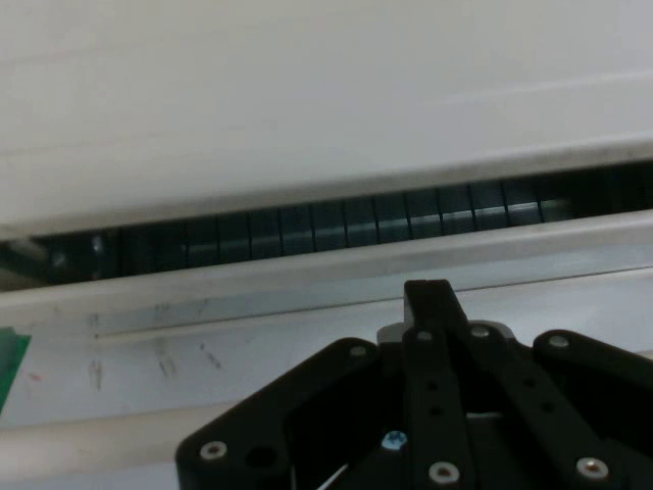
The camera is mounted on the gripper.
Query: depth of the dark slit near <306, 231>
Tell me briefly.
Result: I'd estimate 483mm.
Query: Taking depth into account, what's the distance between the dark slit near <306, 231> and the spot at <242, 80>? Tell me briefly.
Result: ~300mm
Query: Which one is more in the foreground, the spot at <542, 201> or the spot at <242, 80>? Tell me briefly.
Result: It's the spot at <242, 80>.
Query: How far away does the spot at <150, 341> sit from the point where this was shot? Tell me briefly.
Result: It's roughly 506mm from the lens.
